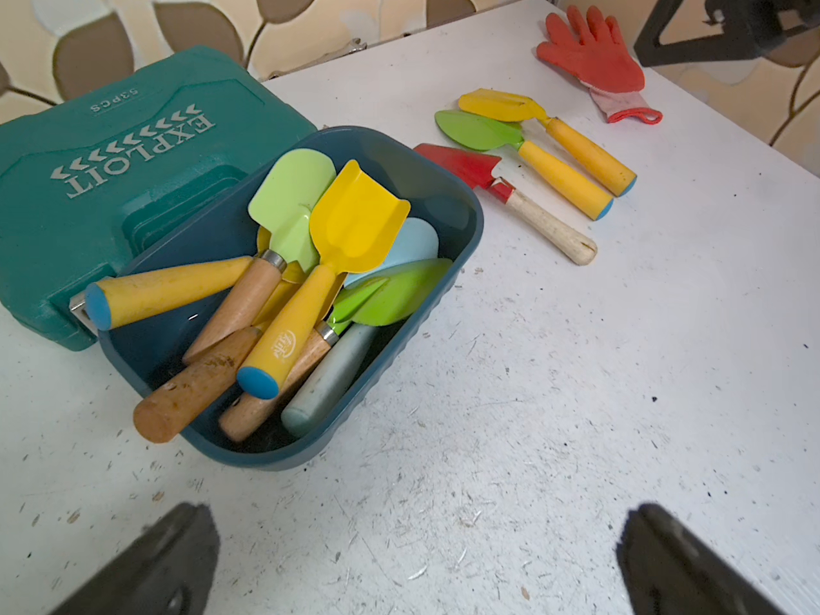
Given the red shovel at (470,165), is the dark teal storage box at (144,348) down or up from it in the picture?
down
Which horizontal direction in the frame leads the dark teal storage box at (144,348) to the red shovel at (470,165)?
right
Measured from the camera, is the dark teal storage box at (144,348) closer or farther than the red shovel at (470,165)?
closer
